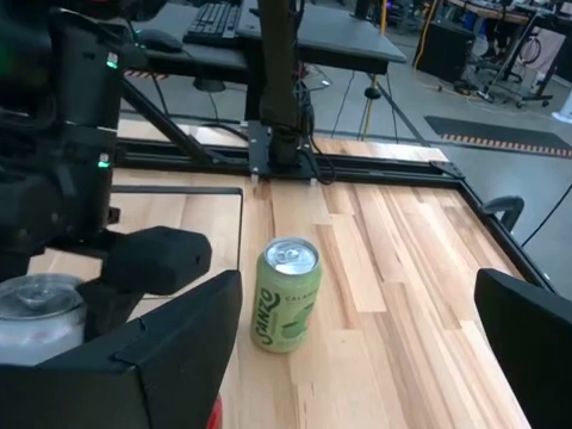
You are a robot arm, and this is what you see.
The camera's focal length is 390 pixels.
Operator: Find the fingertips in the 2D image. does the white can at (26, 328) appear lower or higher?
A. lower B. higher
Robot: A
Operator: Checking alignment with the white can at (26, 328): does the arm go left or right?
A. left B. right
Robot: A
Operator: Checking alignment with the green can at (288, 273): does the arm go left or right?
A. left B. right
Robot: A
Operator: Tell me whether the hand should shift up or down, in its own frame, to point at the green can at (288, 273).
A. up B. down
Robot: B
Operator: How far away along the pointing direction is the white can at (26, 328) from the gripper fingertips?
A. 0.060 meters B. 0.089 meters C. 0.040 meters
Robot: B
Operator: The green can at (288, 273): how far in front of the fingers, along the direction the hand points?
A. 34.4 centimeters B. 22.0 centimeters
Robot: B
